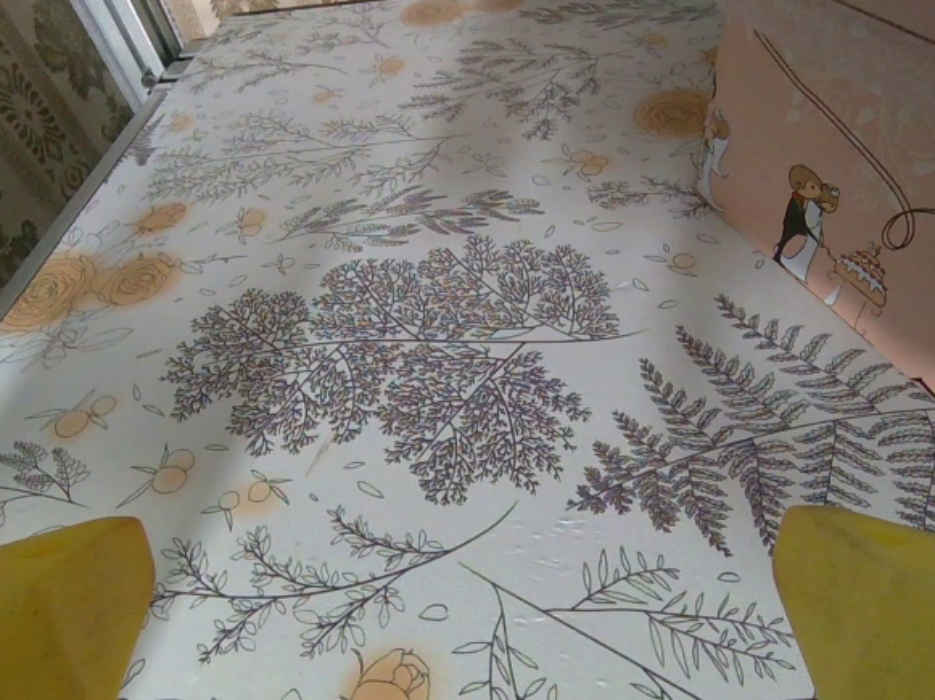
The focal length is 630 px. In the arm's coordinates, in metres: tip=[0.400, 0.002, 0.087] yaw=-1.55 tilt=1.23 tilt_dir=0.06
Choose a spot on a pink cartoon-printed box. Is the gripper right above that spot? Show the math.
Pink cartoon-printed box: at (832, 160)
Spot straight below the gripper: (500, 674)
Error right in the picture ≈ 0.104 m
Error up in the picture ≈ 0.110 m
Picture right, in the arm's axes = (cos(yaw), sin(yaw)) = (cos(-1.55), sin(-1.55)) = (0.021, -1.000)
Picture up, in the arm's axes = (-sin(yaw), cos(yaw)) = (1.000, 0.021)
Move = error right × picture right + error up × picture up = 0.104 × (0.021, -1.000) + 0.110 × (1.000, 0.021) = (0.112, -0.102) m
Target = tip + move = (0.400, 0.002) + (0.112, -0.102) = (0.512, -0.100) m
Distance to move = √(0.112² + (-0.102)²) = 0.151 m
Lined up (within 0.02 m)? 0.151 ≥ 0.02, so no
